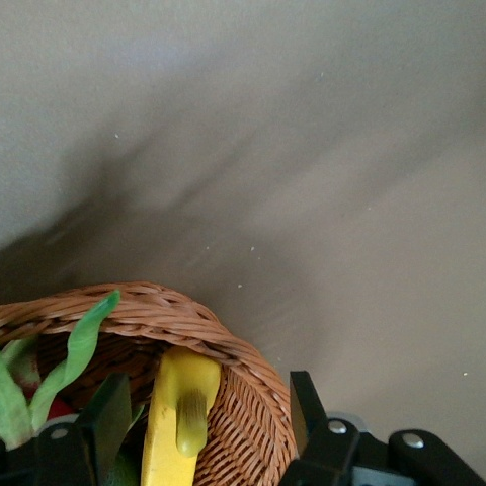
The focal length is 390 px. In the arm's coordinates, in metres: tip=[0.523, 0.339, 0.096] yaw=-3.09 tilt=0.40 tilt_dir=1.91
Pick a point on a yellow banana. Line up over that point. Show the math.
Yellow banana: at (186, 384)
Where the gripper would land: (203, 331)
Gap right in the picture ≈ -0.010 m
Gap up in the picture ≈ -0.024 m
Picture right, in the arm's axes = (cos(yaw), sin(yaw)) = (cos(-3.09), sin(-3.09)) = (-0.999, -0.052)
Picture up, in the arm's axes = (-sin(yaw), cos(yaw)) = (0.052, -0.999)
Move = gap right · picture right + gap up · picture up = -0.010 · (-0.999, -0.052) + (-0.024) · (0.052, -0.999) = (0.009, 0.024) m
Target = tip + move = (0.523, 0.339) + (0.009, 0.024) = (0.532, 0.363) m
Distance to move = √(0.009² + 0.024²) = 0.026 m
Lined up to begin with (within 0.02 m)? 0.026 ≥ 0.02, so no
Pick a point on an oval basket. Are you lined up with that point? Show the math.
Oval basket: at (249, 450)
Where the gripper would land: (203, 331)
Gap right in the picture ≈ 0.027 m
Gap up in the picture ≈ -0.132 m
Picture right, in the arm's axes = (cos(yaw), sin(yaw)) = (cos(-3.09), sin(-3.09)) = (-0.999, -0.052)
Picture up, in the arm's axes = (-sin(yaw), cos(yaw)) = (0.052, -0.999)
Move = gap right · picture right + gap up · picture up = 0.027 · (-0.999, -0.052) + (-0.132) · (0.052, -0.999) = (-0.034, 0.130) m
Target = tip + move = (0.523, 0.339) + (-0.034, 0.130) = (0.489, 0.469) m
Distance to move = √((-0.034)² + 0.130²) = 0.134 m
Lined up (within 0.02 m)? 0.134 ≥ 0.02, so no
